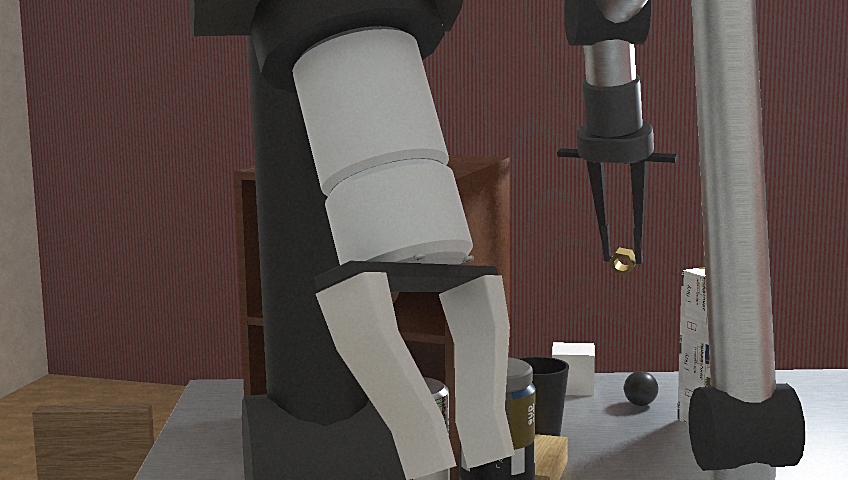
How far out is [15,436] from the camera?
3929 mm

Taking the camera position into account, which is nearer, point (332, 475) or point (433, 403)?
point (433, 403)

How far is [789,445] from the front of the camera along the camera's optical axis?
0.926 metres

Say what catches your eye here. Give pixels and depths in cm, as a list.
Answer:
- block [578, 366]: 141.4 cm
- nut [620, 267]: 132.2 cm

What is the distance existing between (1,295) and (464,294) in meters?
4.072

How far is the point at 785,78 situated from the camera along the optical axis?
3606 millimetres

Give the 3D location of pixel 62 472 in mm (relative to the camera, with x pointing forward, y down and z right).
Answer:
(2774, 542, -842)

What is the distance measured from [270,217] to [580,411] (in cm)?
60.2

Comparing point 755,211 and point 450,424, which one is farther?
point 450,424

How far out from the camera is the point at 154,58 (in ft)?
13.786

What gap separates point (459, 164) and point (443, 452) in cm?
75.6

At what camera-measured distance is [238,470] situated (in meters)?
1.206

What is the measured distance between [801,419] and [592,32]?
440 mm

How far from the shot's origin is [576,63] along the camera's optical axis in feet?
12.398

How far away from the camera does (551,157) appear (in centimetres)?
386.1

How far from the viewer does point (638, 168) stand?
125.2 centimetres

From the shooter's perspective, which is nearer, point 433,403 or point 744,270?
point 433,403

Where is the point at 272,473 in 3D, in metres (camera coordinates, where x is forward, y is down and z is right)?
(0.862, 0.169, -0.110)
